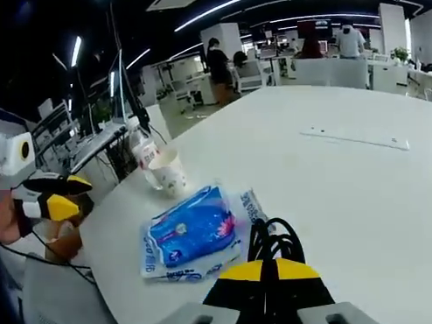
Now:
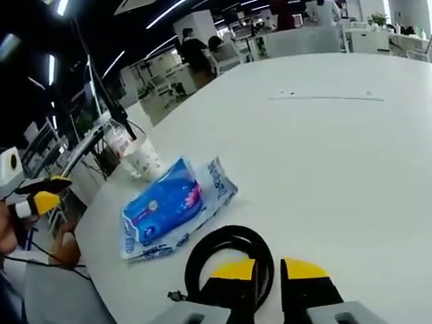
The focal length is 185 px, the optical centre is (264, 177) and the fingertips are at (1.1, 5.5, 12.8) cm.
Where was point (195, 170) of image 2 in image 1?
[229, 199]
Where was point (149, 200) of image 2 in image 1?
[178, 222]
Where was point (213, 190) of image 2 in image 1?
[248, 224]
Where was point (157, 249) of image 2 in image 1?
[183, 273]
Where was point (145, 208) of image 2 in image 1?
[172, 230]
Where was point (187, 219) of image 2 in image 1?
[218, 249]
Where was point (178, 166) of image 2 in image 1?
[213, 194]
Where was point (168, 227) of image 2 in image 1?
[197, 254]
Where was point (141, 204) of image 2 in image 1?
[168, 225]
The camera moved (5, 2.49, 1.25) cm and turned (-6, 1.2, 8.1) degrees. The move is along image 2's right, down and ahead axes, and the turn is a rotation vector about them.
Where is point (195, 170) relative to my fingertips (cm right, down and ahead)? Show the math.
In image 1: (229, 199)
Lens distortion: too large to triangulate
Depth ~ 30.4 cm
Right of the camera ~ -11.8 cm
Down from the camera ~ -1.2 cm
From the fingertips = (right, down, depth) - fingertips = (-11.8, -1.2, 30.4) - (1.1, 5.5, 12.8) = (-12.9, -6.7, 17.6) cm
Between the fingers? no
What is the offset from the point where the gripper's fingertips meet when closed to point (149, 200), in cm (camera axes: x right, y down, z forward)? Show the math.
In image 1: (178, 222)
Lens distortion: too large to triangulate
Depth ~ 24.5 cm
Right of the camera ~ -17.6 cm
Down from the camera ~ 3.6 cm
From the fingertips = (right, down, depth) - fingertips = (-17.6, 3.6, 24.5) - (1.1, 5.5, 12.8) = (-18.7, -1.9, 11.7) cm
Between the fingers? no
